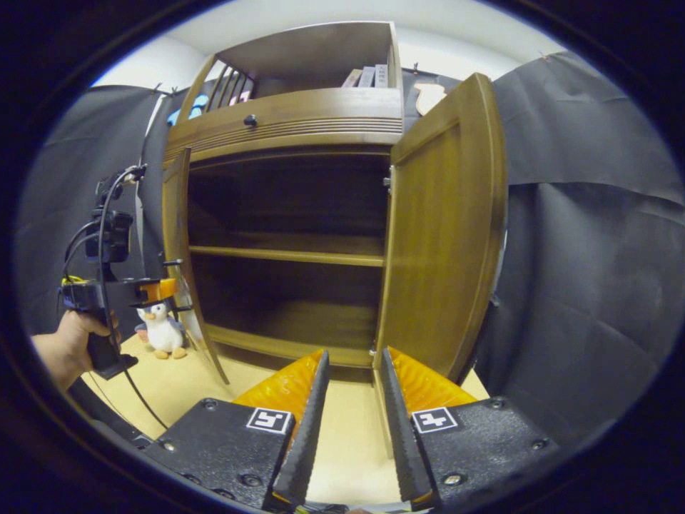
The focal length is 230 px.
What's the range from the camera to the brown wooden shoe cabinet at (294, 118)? 34.4 centimetres
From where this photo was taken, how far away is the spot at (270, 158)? 38.9 centimetres
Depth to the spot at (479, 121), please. 9.2 centimetres
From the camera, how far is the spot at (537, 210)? 58.9 centimetres
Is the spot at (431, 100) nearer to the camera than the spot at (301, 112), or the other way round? the spot at (301, 112)
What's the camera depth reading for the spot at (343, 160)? 43.4 centimetres
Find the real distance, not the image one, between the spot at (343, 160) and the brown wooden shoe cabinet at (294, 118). 14.4 centimetres
